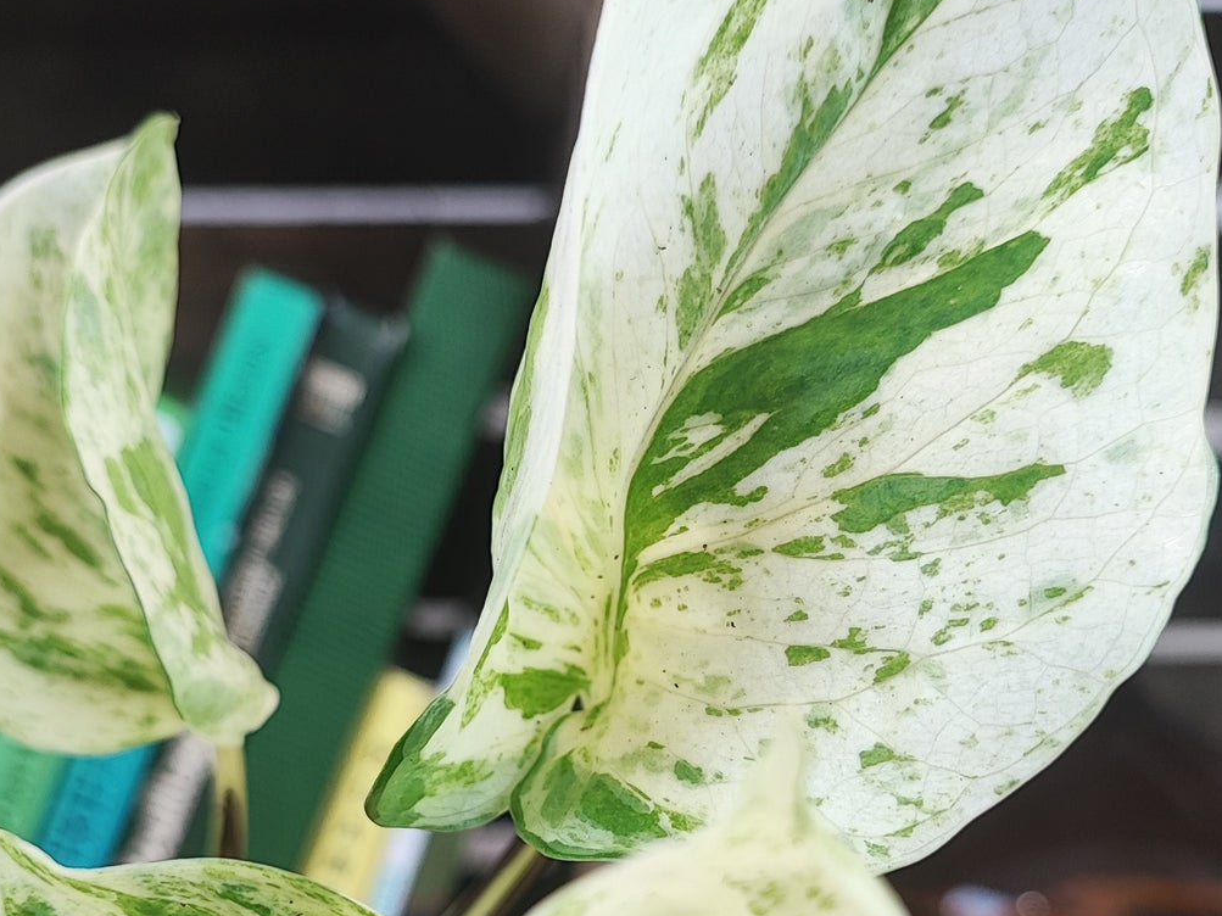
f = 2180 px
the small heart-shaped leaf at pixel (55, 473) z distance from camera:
28 cm
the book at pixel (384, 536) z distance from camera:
45 cm
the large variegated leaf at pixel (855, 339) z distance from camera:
23 cm
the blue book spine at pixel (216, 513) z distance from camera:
44 cm
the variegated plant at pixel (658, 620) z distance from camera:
24 cm
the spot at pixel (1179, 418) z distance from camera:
22 cm
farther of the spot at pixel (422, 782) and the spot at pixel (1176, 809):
the spot at pixel (1176, 809)
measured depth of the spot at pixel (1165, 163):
22 cm
